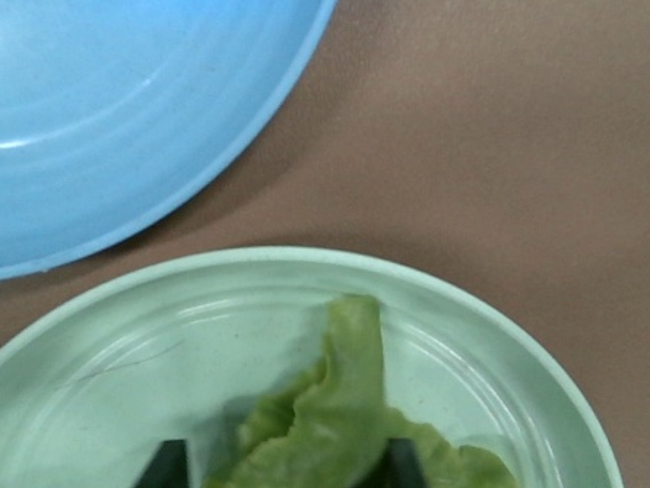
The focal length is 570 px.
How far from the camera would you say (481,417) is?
0.168 metres

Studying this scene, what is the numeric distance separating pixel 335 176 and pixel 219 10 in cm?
5.2

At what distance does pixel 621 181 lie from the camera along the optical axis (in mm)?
166

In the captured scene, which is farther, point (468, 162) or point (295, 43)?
point (468, 162)

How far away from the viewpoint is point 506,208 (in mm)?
165

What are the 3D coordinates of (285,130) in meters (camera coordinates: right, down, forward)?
(-0.011, -0.031, 0.157)

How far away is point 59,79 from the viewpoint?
149 millimetres

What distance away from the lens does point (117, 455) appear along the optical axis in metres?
0.165

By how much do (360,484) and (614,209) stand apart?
0.356 feet

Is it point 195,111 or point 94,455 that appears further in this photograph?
point 94,455

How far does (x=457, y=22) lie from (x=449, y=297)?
0.245 ft

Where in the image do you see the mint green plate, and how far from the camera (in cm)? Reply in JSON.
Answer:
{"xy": [88, 401], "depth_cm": 16.1}

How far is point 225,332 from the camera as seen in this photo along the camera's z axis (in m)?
0.161

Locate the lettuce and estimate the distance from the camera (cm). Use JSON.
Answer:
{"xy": [322, 474], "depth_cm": 14.6}

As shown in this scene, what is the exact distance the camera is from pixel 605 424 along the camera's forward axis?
182mm

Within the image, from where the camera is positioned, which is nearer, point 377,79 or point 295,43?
point 295,43

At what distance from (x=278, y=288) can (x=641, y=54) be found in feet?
0.401

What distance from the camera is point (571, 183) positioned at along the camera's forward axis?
0.165m

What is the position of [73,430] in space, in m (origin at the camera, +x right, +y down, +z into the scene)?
(-0.073, 0.054, 0.162)
